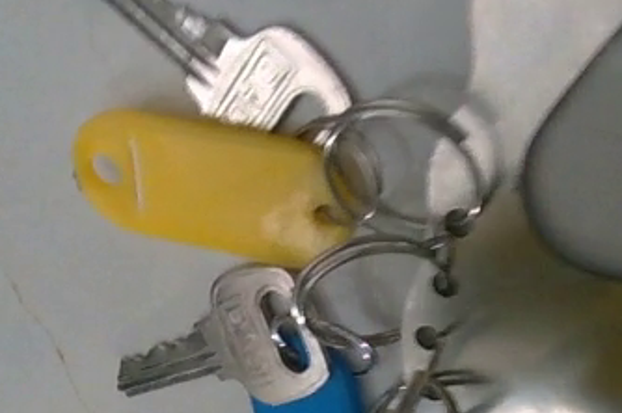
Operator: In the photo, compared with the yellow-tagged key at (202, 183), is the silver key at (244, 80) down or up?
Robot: up
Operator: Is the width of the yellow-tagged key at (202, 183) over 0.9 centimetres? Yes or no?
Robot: Yes.
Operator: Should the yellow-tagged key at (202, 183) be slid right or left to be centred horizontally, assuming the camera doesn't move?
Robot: right
